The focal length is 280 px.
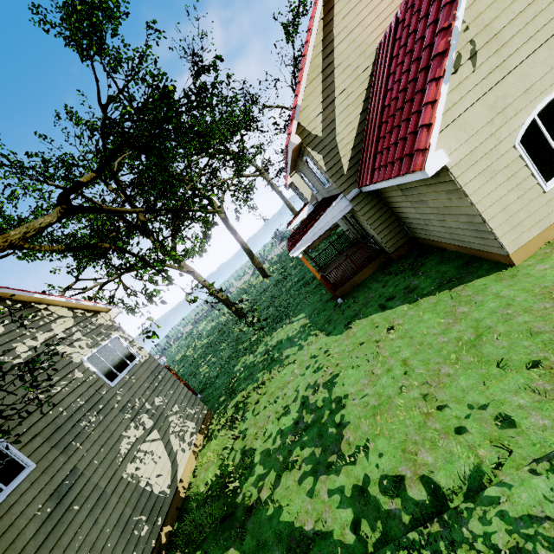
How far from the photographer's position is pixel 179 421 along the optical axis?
10805 millimetres

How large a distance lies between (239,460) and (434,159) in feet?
31.2

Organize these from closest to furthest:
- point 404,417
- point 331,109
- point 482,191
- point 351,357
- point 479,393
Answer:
point 479,393 < point 404,417 < point 482,191 < point 351,357 < point 331,109

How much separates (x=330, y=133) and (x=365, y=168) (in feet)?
6.90

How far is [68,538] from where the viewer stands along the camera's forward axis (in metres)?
6.23

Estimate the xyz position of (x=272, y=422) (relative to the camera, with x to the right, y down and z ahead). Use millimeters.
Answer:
(-149, 4579, 8695)

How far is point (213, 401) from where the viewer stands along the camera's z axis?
1388 centimetres

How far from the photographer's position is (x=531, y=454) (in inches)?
147

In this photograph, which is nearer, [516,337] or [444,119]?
[516,337]

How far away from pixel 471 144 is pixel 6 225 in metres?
34.8

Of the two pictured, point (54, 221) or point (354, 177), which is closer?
point (54, 221)

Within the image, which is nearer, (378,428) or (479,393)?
(479,393)

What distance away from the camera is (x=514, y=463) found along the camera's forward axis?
12.4 feet

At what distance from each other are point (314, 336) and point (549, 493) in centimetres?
828

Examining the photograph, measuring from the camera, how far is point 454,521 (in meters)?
3.73

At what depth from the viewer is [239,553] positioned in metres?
5.80

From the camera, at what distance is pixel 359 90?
10.1 m

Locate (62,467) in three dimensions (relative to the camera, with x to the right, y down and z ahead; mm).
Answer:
(-5420, 4829, 7008)

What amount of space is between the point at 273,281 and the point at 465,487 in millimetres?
24026

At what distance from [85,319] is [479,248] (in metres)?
13.3

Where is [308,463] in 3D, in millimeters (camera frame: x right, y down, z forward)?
(726, 4288, 6367)

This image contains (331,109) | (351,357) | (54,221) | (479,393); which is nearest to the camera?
(54,221)

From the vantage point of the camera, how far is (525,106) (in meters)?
5.73
